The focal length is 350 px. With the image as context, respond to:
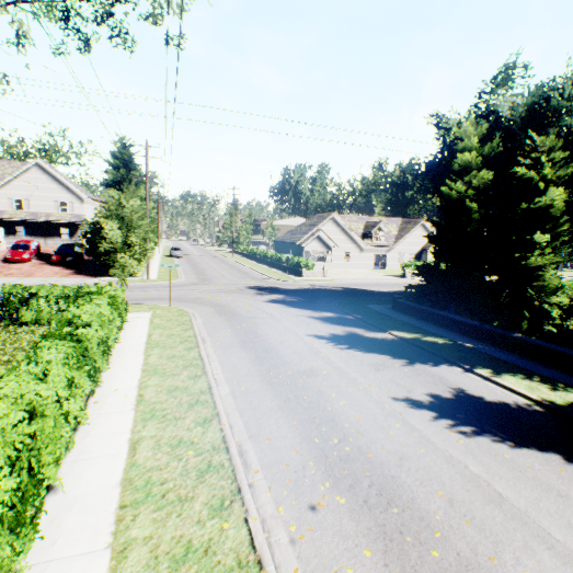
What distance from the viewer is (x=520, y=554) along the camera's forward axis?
5.20 meters

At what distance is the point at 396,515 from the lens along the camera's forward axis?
5.85 m

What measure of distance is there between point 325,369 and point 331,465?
5.02m

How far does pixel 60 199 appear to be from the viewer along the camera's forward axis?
46810 mm

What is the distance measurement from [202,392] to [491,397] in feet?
27.8

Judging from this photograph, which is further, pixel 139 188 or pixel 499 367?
pixel 139 188

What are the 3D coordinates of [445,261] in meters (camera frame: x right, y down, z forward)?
(8.82, -1.41, 19.34)

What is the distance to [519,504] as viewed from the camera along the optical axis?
20.3ft

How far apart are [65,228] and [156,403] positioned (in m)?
48.0

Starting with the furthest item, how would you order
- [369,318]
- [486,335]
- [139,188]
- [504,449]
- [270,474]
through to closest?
[139,188]
[369,318]
[486,335]
[504,449]
[270,474]

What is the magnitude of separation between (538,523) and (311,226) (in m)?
44.6

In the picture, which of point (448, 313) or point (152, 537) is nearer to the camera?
point (152, 537)

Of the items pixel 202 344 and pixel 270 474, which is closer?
pixel 270 474

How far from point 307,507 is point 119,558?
2.84 m

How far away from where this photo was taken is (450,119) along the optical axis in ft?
72.4

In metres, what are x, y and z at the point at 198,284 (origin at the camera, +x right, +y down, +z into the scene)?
(-7.37, -0.21, 29.61)

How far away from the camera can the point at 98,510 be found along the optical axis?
5.61 meters

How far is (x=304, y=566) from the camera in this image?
16.1 ft

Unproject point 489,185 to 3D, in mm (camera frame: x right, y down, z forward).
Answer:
(10436, -5196, 17868)

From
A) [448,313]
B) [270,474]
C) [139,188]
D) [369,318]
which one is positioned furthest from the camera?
[139,188]

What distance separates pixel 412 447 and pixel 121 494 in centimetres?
583

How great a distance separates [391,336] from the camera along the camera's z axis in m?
16.4

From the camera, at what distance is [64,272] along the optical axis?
31.6m
